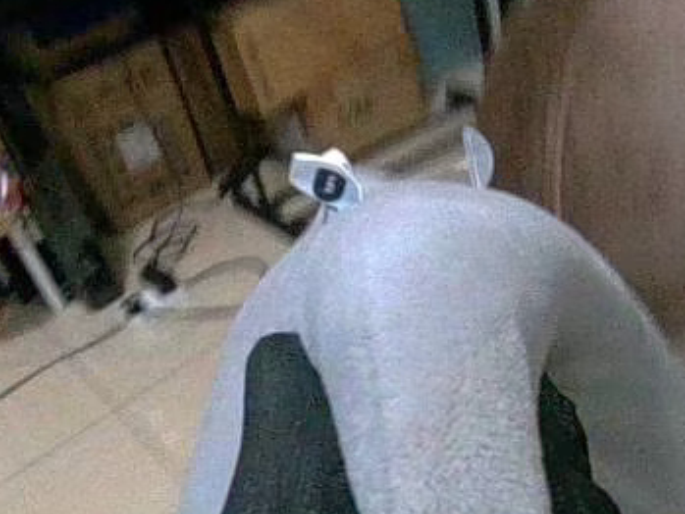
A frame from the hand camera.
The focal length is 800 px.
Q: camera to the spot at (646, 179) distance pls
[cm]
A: 55.1 cm
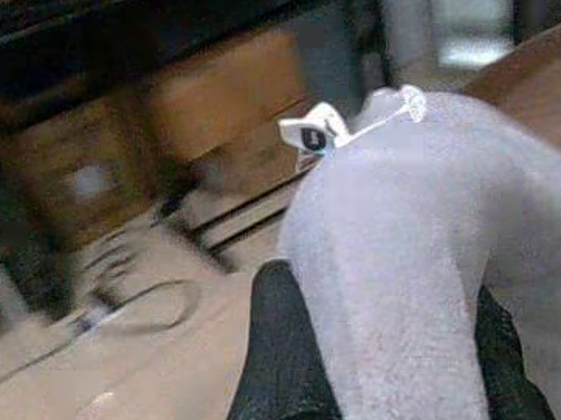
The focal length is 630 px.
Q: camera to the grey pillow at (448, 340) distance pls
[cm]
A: 6.1 cm
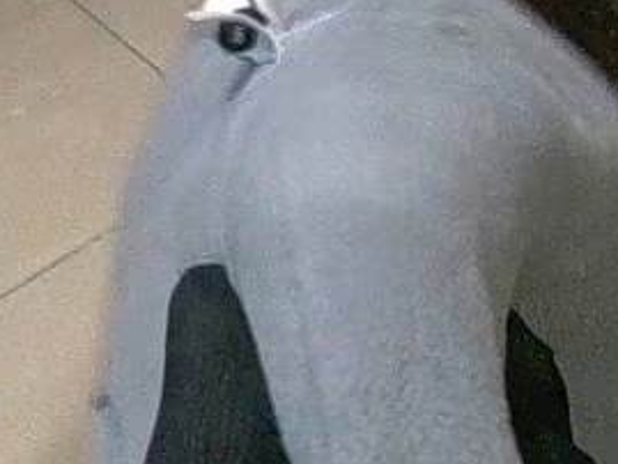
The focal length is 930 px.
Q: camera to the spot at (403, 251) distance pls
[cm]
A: 6.6 cm
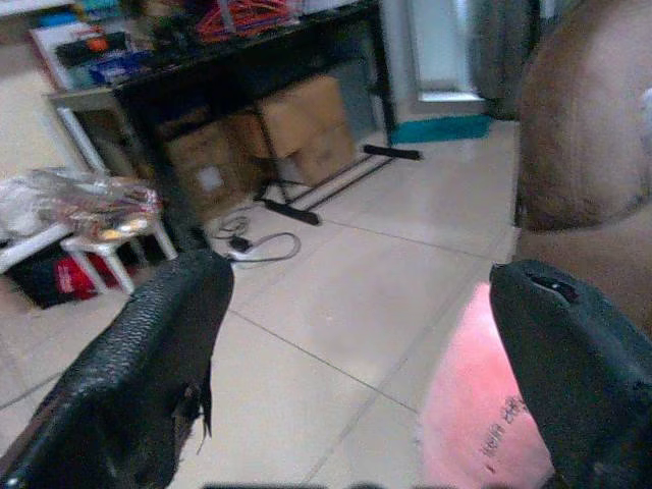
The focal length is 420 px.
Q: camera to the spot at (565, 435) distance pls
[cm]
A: 7.3 cm
